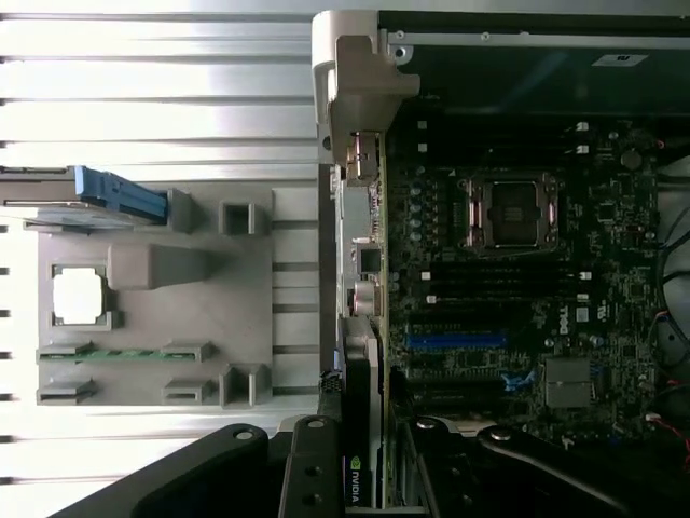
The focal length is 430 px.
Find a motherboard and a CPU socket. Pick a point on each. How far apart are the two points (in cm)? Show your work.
Motherboard: pixel (521, 237), depth ≈ 39.3 cm
CPU socket: pixel (513, 207), depth ≈ 39.3 cm
Offset in the image plane ≈ 2.9 cm
Depth offset = 39.3 - 39.3 = 0.0 cm
Distance = √(offset in the image plane² + depth offset²) = √(2.9² + 0.0²) = 2.9 cm
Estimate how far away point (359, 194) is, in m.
0.252
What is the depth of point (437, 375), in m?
0.395
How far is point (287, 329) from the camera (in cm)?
40.9
